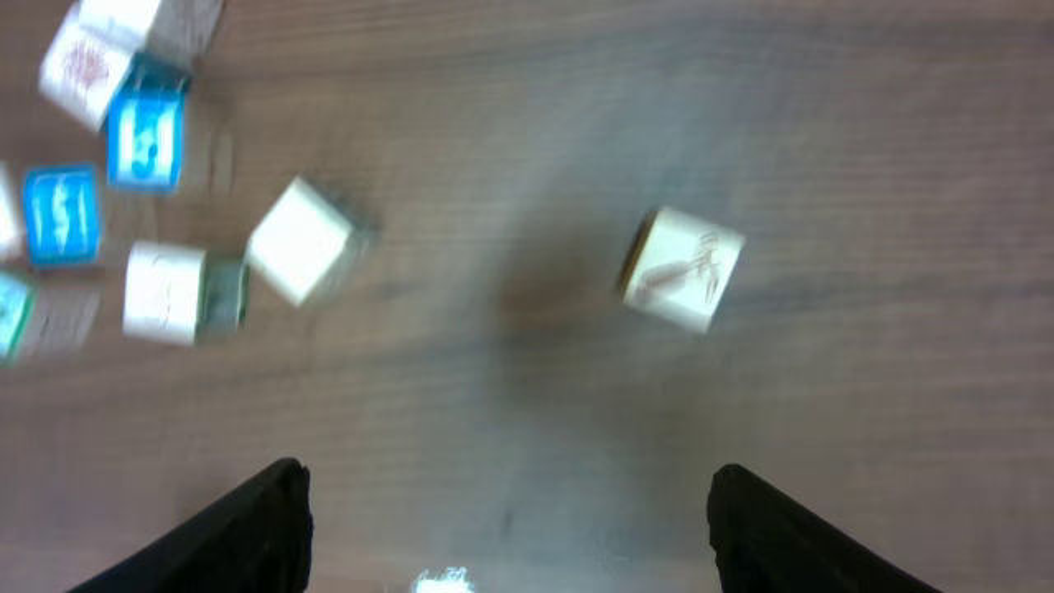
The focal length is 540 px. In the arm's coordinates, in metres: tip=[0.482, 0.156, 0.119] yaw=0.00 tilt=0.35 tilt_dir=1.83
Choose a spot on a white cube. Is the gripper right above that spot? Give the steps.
White cube: at (685, 252)
Spot straight below the gripper: (551, 353)
Error right in the image ≈ 0.045 m
Error up in the image ≈ 0.042 m
Image right, in the arm's axes = (cos(yaw), sin(yaw)) = (cos(0.00), sin(0.00)) = (1.000, 0.000)
Image up, in the arm's axes = (-sin(yaw), cos(yaw)) = (0.000, 1.000)
Move = error right × image right + error up × image up = 0.045 × (1.000, 0.000) + 0.042 × (0.000, 1.000) = (0.045, 0.042) m
Target = tip + move = (0.482, 0.156) + (0.045, 0.042) = (0.527, 0.198) m
Distance to move = √(0.045² + 0.042²) = 0.062 m
Lined up (within 0.02 m)? 0.062 ≥ 0.02, so no
